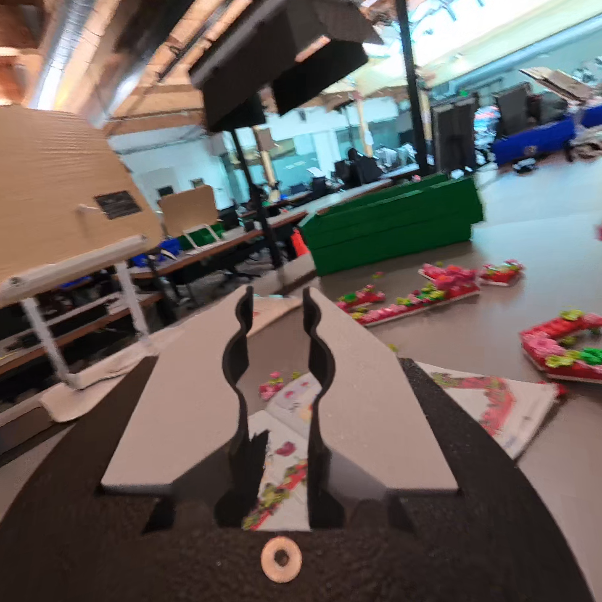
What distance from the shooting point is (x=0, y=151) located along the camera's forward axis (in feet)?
1.341

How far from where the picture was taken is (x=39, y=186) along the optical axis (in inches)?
16.95

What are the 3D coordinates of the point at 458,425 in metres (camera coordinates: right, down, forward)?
(0.034, 0.028, 0.076)

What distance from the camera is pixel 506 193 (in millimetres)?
1034

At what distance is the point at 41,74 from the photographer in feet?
11.107

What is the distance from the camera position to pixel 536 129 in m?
1.608

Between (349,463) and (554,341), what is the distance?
0.833 ft

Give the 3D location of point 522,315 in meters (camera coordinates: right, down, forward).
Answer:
(0.203, 0.017, 0.329)

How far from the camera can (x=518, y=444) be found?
19.4cm

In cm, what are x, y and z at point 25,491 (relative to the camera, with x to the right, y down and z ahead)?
(-5.1, 3.5, 5.6)

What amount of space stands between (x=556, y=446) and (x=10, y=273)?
509 mm

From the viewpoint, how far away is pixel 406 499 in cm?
6.1

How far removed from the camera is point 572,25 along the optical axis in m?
5.464

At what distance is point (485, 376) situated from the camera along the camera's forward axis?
25.5 cm

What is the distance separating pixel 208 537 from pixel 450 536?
0.130 ft

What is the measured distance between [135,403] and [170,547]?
3.7 cm
